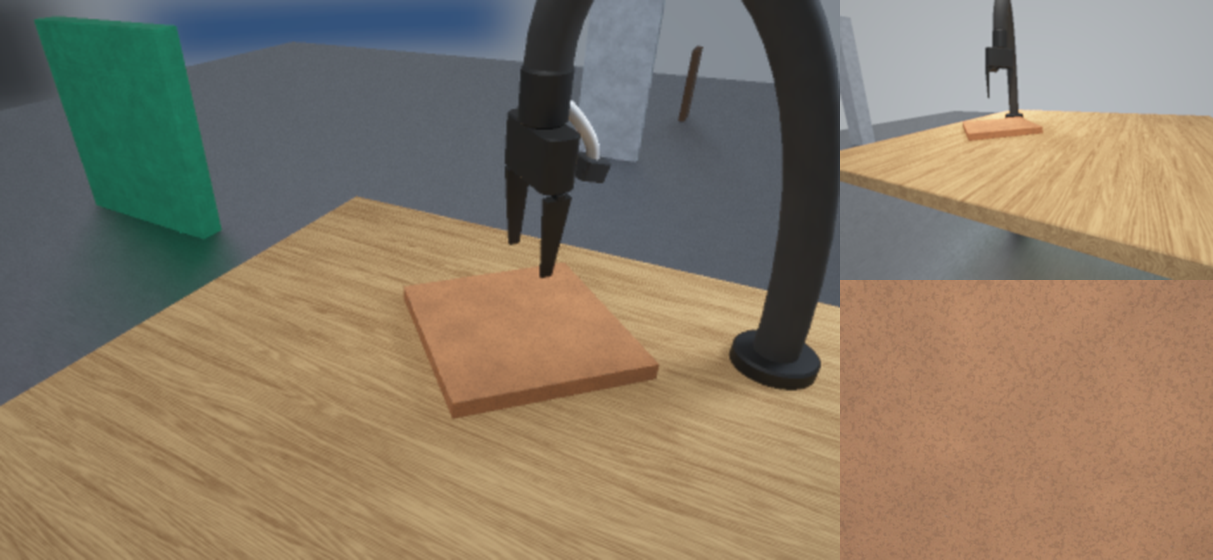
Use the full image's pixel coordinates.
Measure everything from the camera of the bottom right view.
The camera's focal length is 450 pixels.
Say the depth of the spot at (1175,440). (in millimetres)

179 mm

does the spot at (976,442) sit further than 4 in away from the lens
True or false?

true

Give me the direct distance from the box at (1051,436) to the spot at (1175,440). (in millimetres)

50 mm

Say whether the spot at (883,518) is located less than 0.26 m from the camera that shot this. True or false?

true

